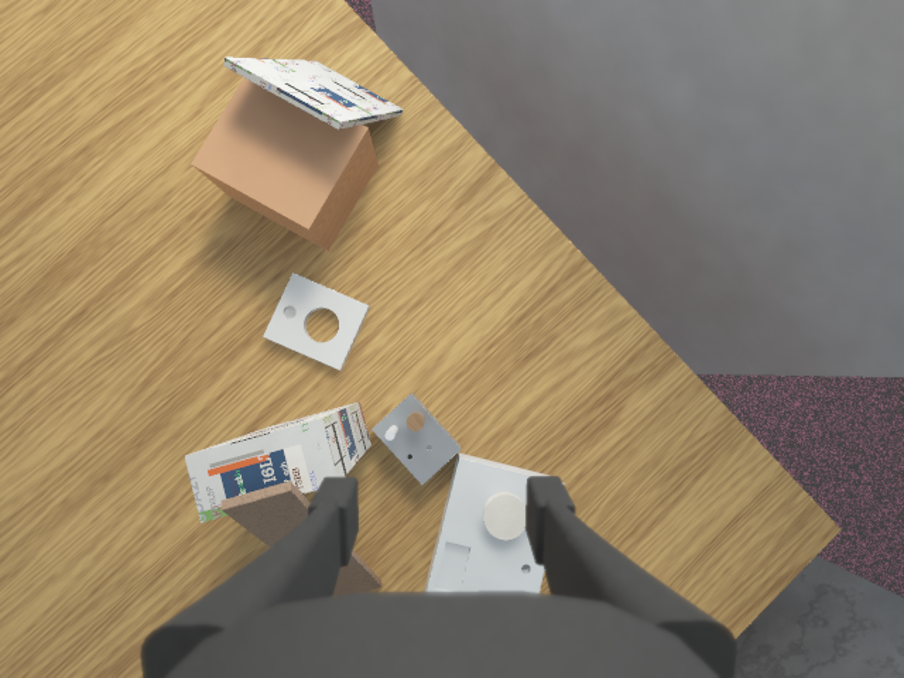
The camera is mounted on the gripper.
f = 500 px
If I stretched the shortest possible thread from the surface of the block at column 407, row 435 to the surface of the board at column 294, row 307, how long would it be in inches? 3 inches
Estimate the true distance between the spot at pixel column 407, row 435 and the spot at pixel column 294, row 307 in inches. 7 inches
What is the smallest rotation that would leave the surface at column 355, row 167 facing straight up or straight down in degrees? 90°
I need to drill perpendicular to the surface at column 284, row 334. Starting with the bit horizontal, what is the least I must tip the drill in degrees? 90°
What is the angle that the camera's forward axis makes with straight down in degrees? 4°
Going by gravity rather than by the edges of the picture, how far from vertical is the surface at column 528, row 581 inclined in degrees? 89°
